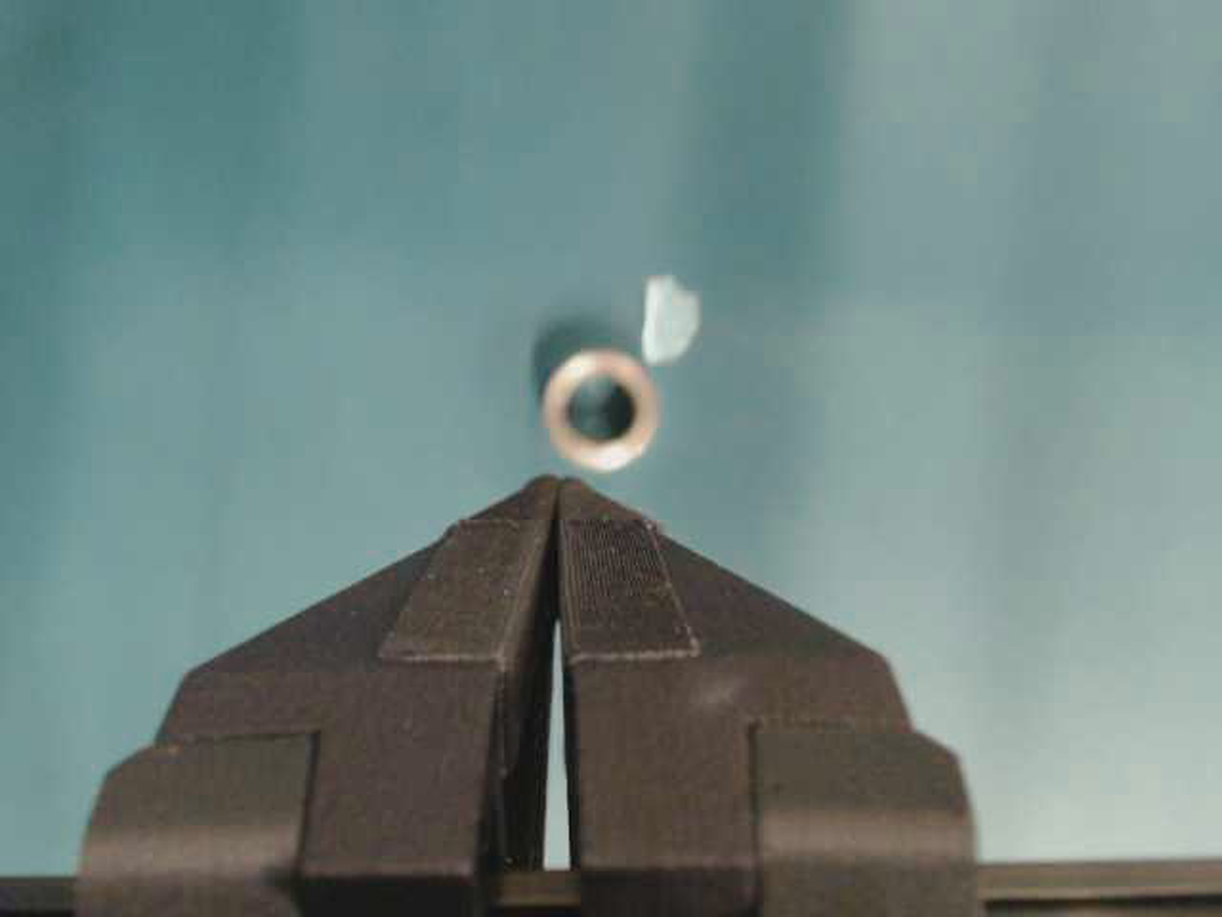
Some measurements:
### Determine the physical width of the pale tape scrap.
approx. 0.5 in

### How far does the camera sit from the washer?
approx. 10.4 in

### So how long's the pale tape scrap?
approx. 0.7 in

